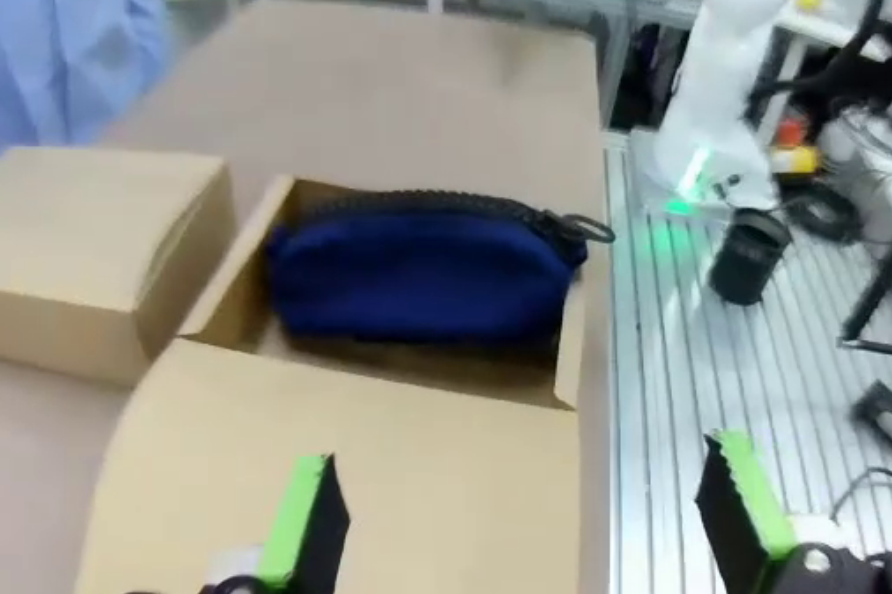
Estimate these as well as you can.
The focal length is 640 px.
**Question:** How wide is the pouch from the gripper's point of view (meters)?
**Answer:** about 0.110 m

**Question:** how long is the pouch
In meters, please.
**Answer:** about 0.217 m

**Question:** How far away from the viewer does the ribbed metal floor strip sit (meters)?
**Answer:** about 0.683 m

